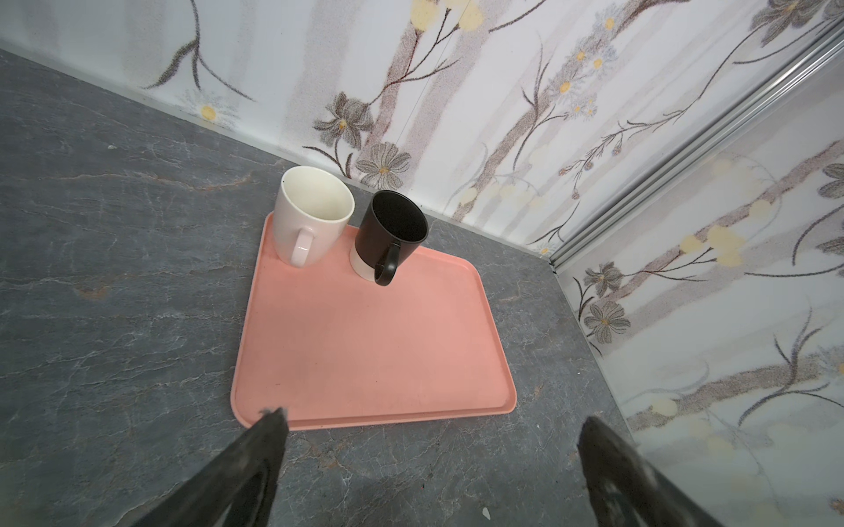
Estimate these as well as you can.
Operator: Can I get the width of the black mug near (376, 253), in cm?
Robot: Approximately 7.4 cm.
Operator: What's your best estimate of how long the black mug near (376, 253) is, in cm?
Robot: Approximately 12.2 cm.
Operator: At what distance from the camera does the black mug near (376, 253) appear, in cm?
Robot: Approximately 38.8 cm.
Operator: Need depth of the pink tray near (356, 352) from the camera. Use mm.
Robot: Approximately 361 mm.
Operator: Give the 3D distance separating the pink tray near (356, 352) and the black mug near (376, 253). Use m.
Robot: Approximately 0.119 m.
